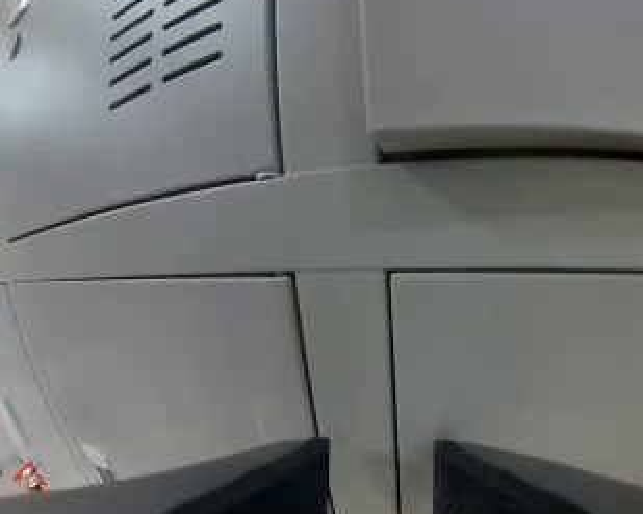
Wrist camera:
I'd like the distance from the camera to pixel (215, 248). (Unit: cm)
Looks like 11.3 centimeters.

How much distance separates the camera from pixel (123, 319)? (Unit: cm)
14.5 centimeters or so.

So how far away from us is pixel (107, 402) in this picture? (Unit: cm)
Pixel (107, 402) sits about 17.6 centimeters away.

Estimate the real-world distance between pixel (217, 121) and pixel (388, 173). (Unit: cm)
Approximately 6.1 centimeters.

